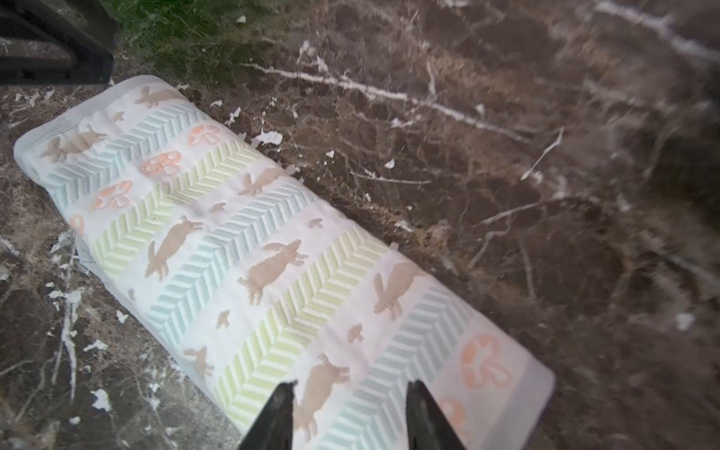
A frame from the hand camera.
Q1. distance camera the towel at <254, 253>
[cm] Just the number.
A1. 19.1

Q2. How far away from the viewer does the spot at <162, 152> sit, in cm? Just the number.
A2. 23.6

Q3. Distance from camera to the spot at <378, 82>: does it exceed 10 cm?
A3. Yes

Q4. Which has the larger depth value, the spot at <382, 449> or the spot at <593, 422>?
A4. spot at <593, 422>

Q5. The spot at <72, 117>: more than 10 cm from the lens or not?
A5. Yes

Q6. Find the real distance, not the image one, between the towel at <254, 253> and the spot at <378, 82>. [cm] Just the number.
A6. 18.7

